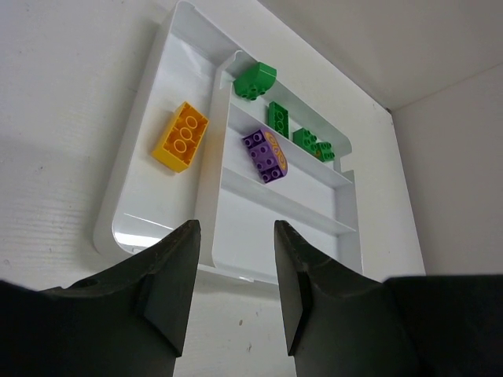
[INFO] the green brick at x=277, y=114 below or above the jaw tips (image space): above
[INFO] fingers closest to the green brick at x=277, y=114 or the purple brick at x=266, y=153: the purple brick
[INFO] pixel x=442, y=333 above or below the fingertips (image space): below
